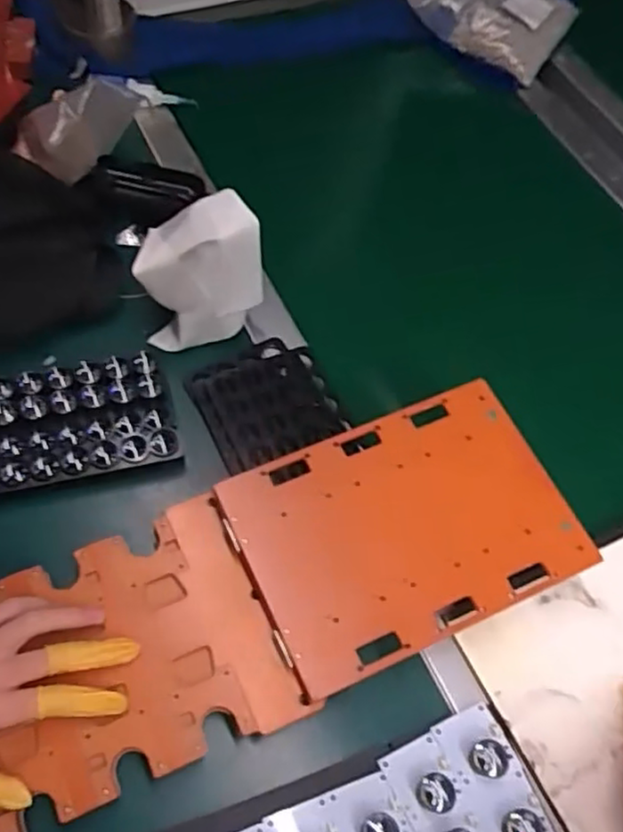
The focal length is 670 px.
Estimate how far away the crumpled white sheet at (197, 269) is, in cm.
56.5
